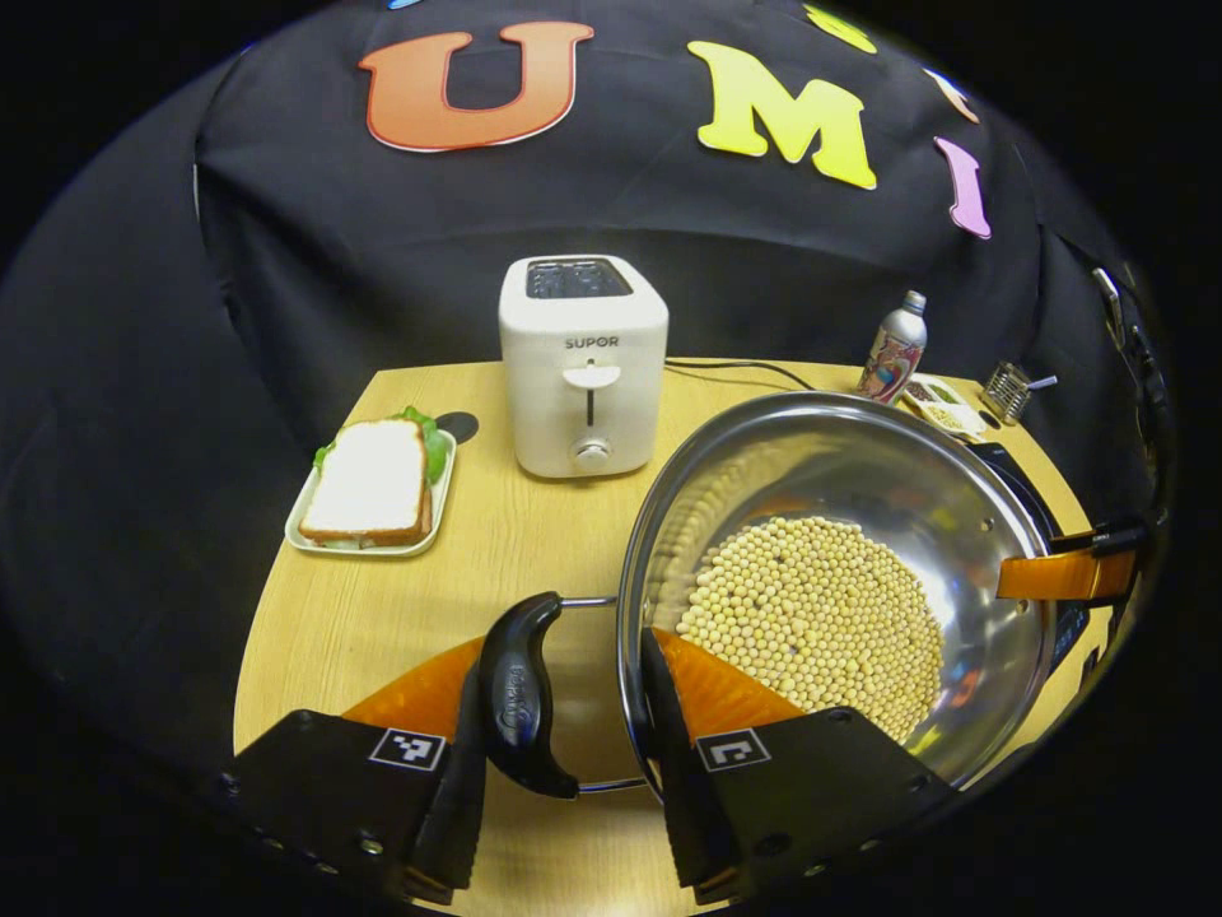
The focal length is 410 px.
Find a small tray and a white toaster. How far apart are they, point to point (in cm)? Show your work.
Small tray: pixel (301, 543), depth ≈ 25.4 cm
White toaster: pixel (583, 310), depth ≈ 24.4 cm
Difference in the image plane ≈ 28.3 cm
Depth difference = 25.4 − 24.4 = 1.0 cm
Total distance = √(difference in the image plane² + depth difference²) = √(28.3² + 1.0²) = 28.3 cm
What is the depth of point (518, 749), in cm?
8.3
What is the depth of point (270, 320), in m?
0.406
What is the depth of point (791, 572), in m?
0.186
